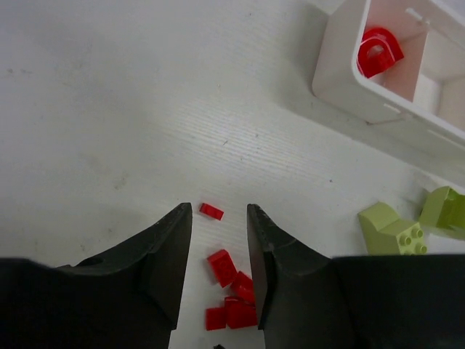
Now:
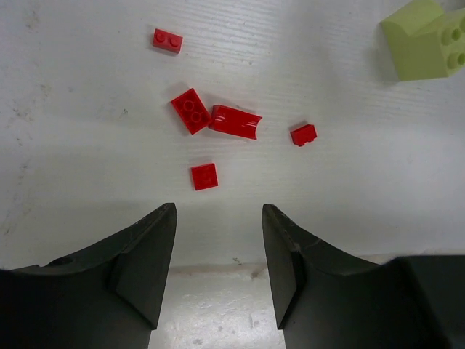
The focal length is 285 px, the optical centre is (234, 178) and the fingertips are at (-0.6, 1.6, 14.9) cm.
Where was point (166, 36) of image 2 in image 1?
[212, 209]
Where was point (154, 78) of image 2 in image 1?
[198, 237]
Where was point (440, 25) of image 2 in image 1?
[398, 232]
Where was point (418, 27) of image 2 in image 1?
[383, 225]
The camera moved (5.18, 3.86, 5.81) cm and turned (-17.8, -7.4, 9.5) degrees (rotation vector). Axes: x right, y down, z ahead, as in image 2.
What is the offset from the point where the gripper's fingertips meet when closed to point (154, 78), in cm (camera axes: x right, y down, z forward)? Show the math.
Match in image 1: (198, 237)
Lens distortion: small
Without the rotation = (198, 237) rotated by (17.8, 7.4, -9.5) degrees = (238, 150)
Shift in x = 238 - 154 = 84 px
Pixels from centre = 238 - 234 = 4 px
Depth = (focal length × move right - pixels from centre × move ahead) / shift = (285 × 5.18 - 4 × 5.81) / 84 = (1476.3 - 23.24) / 84 = 1453.06 / 84 = 17.3 cm
Right of the camera = (x - centre x) × depth / focal length = (154 - 234) × 17.3 / 285 = -4.9 cm
Down from the camera = (y - centre y) × depth / focal length = (78 - 178) × 17.3 / 285 = -6.1 cm
Offset = (right, down, depth) - fingertips = (-4.9, -6.1, 17.3) - (-0.6, 1.6, 14.9) = (-4.3, -7.7, 2.4) cm
Would the fingertips close on that exact spot? no
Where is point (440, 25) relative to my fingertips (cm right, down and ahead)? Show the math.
Match in image 1: (398, 232)
Lens distortion: small
Without the rotation = (398, 232) rotated by (17.8, 7.4, -9.5) degrees = (452, 110)
Shift in y = 110 - 25 = 85 px
Pixels from centre = 110 - 178 = -68 px
Depth = (focal length × move down - pixels from centre × move ahead) / shift = (285 × 3.86 - (-68) × 5.81) / 85 = (1100.1 - (-395.08)) / 85 = 1495.18 / 85 = 17.6 cm
Right of the camera ≈ 12.9 cm
Down from the camera ≈ -9.6 cm
Offset = (right, down, depth) - fingertips = (12.9, -9.6, 17.6) - (-0.6, 1.6, 14.9) = (13.5, -11.2, 2.7) cm
Would the fingertips close on that exact spot? no
